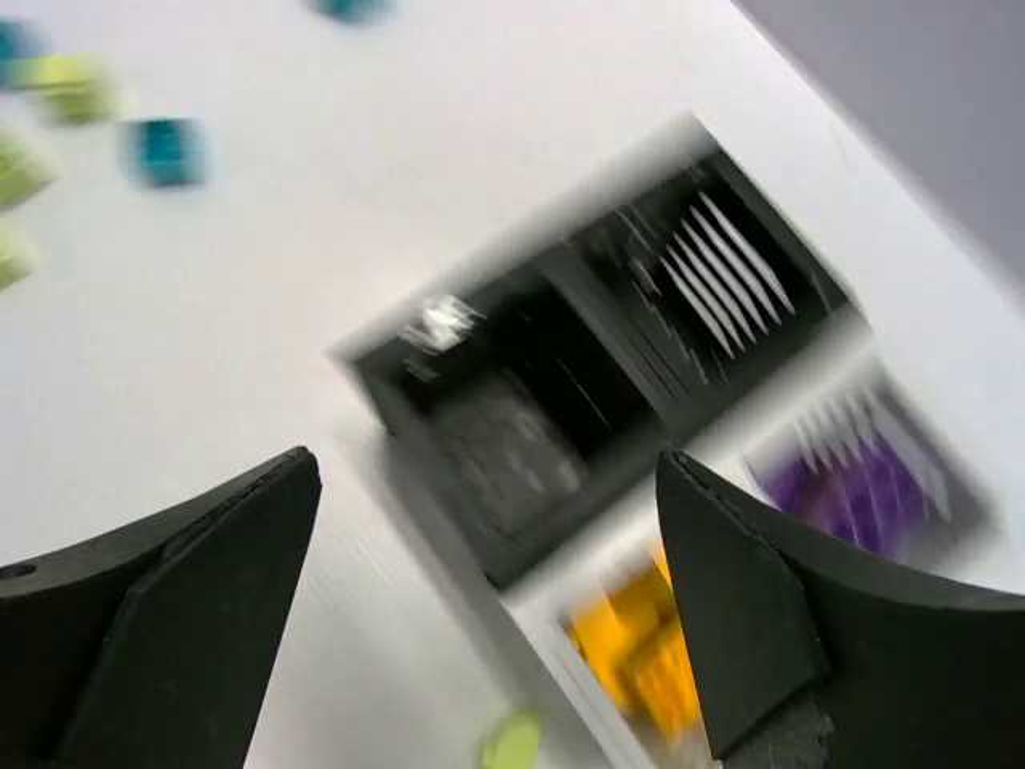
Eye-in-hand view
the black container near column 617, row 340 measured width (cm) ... 9
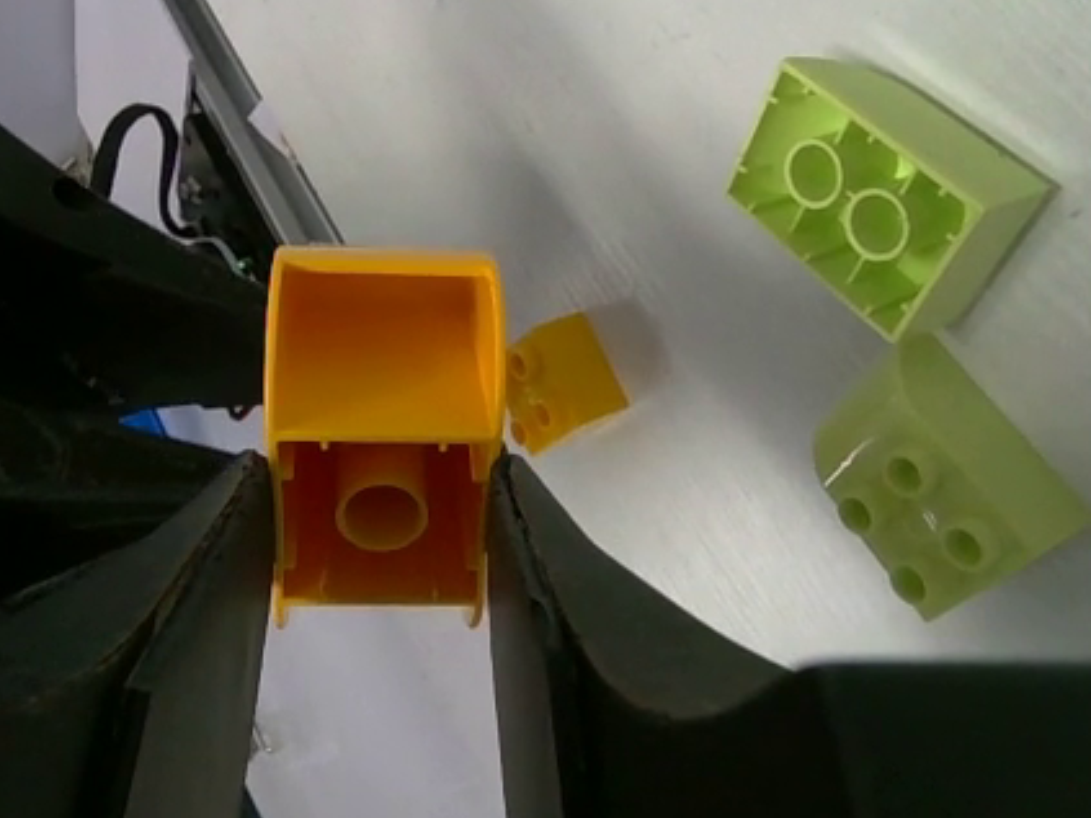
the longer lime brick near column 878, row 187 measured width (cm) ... 5
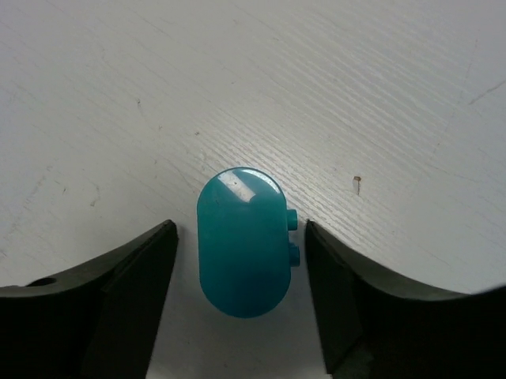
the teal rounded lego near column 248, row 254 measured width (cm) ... 4
